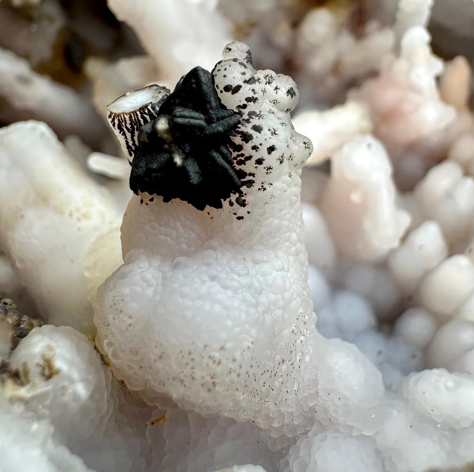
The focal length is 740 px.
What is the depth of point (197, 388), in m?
0.031
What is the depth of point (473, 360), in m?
0.038
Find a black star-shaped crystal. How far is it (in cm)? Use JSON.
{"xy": [188, 146], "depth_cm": 3.0}
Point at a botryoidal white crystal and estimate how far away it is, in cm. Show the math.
Pixel: (231, 285)
Opposite edges: (225, 413), (237, 43)
Apparent size = sqrt((237 - 225)^2 + (413 - 43)^2) = 370 px
Actual size: about 1.6 cm
Distance from the camera = focal length * actual size / apparent size = 740 * 1.6 / 370 = 3.2 cm
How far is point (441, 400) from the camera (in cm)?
3.6
